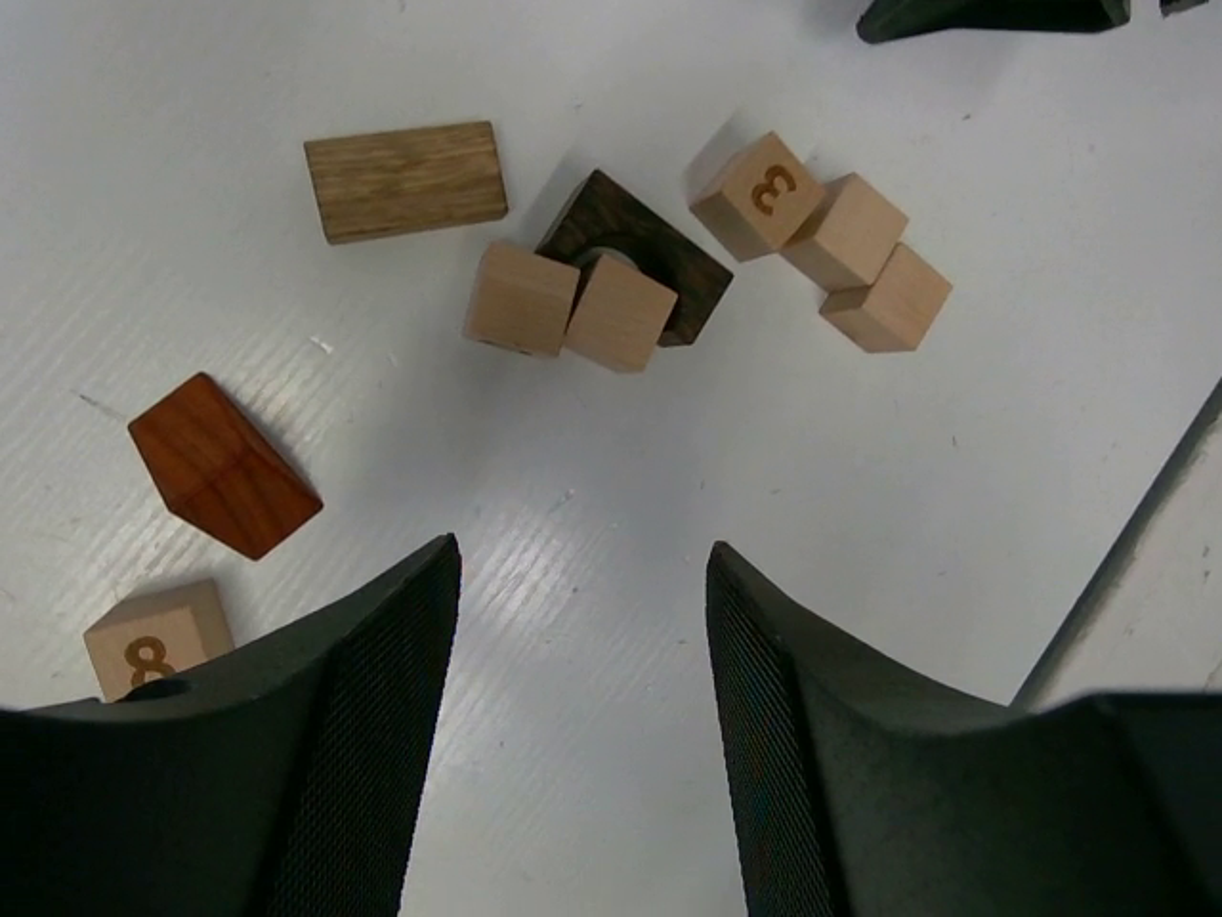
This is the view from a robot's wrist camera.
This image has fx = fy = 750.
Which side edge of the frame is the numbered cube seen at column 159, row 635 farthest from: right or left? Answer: right
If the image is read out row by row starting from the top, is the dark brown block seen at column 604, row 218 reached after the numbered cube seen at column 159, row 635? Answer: no
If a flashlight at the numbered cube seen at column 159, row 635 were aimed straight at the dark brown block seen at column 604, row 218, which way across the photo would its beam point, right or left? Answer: right
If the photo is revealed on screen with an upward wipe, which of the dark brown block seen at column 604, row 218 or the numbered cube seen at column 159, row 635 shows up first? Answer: the numbered cube
